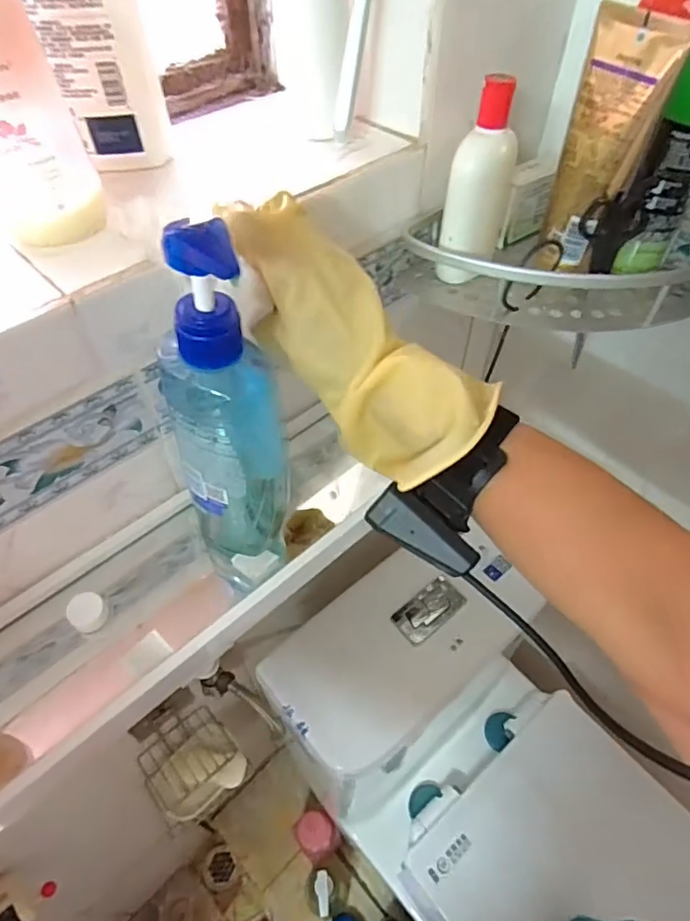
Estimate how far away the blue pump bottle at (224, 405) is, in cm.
36.3
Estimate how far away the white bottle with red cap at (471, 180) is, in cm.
45.8
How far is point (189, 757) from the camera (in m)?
0.647
